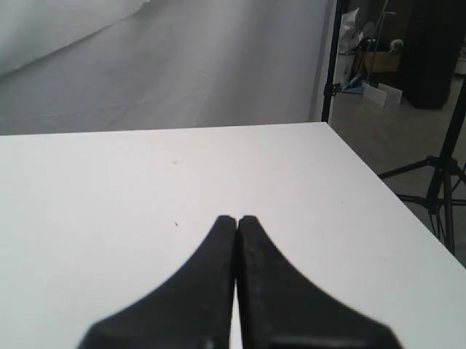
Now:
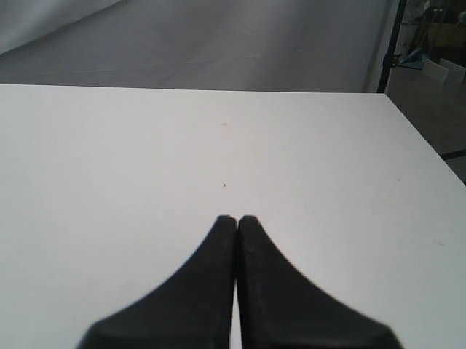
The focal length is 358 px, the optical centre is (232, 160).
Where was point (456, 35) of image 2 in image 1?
[390, 62]
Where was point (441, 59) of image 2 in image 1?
[379, 84]
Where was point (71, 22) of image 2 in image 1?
[13, 70]
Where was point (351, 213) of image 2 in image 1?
[301, 241]
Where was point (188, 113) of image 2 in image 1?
[137, 155]
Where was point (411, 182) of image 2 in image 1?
[354, 205]
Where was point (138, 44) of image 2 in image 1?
[86, 87]
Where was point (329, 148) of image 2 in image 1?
[277, 178]
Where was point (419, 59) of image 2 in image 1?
[359, 85]
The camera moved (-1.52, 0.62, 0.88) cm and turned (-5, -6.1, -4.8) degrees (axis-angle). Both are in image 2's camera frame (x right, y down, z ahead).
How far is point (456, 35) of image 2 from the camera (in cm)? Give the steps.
Same point in image 1: (390, 62)
Lens distortion: small
With the camera's turn undone = (390, 62) rotated by (5, 6.1, 4.8) degrees = (453, 37)
Parallax in x = 453 - 456 = -3 px, too small to triangulate
Depth ≈ 314.2 cm
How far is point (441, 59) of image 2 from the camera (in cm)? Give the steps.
Same point in image 1: (379, 84)
Lens distortion: small
With the camera's turn undone = (379, 84) rotated by (5, 6.1, 4.8) degrees = (437, 61)
Parallax in x = 437 - 441 = -4 px, too small to triangulate
Depth ≈ 299.6 cm
